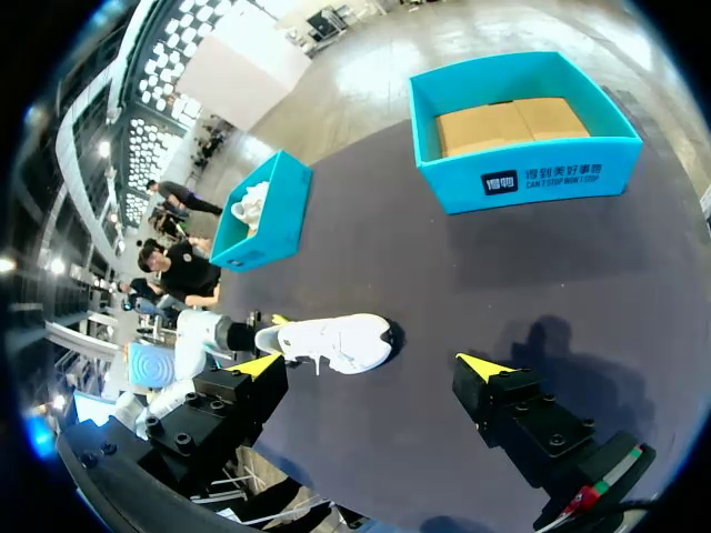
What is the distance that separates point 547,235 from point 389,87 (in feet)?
8.89

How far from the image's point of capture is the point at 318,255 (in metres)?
0.57

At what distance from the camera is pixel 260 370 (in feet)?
0.29

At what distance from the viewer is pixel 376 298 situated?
0.45m

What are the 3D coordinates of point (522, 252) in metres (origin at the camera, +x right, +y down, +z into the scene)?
(0.240, -0.033, 0.315)

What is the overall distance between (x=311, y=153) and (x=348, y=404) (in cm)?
263.9

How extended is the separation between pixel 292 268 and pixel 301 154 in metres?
2.46

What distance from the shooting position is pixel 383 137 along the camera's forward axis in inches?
22.23

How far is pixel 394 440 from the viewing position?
13.39 inches

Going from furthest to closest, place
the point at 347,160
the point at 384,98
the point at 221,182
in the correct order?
the point at 221,182 → the point at 384,98 → the point at 347,160

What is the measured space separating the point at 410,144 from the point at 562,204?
0.37 meters

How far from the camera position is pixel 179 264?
134.5 centimetres

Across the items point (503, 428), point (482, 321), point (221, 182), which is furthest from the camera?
point (221, 182)

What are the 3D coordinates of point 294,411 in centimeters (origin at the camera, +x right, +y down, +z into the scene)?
(-18.8, 34.1, 48.2)

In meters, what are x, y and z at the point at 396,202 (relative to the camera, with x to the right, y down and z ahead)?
(0.053, -0.150, 0.480)

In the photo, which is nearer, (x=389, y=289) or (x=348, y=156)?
(x=389, y=289)

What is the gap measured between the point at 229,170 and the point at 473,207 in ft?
18.92

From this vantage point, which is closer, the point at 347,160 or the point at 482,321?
the point at 482,321

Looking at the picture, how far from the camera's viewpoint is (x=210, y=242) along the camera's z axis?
1671 mm

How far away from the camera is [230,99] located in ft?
12.28

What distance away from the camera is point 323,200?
621 mm

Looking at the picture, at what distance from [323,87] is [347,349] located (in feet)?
14.41

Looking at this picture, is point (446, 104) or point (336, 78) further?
point (336, 78)
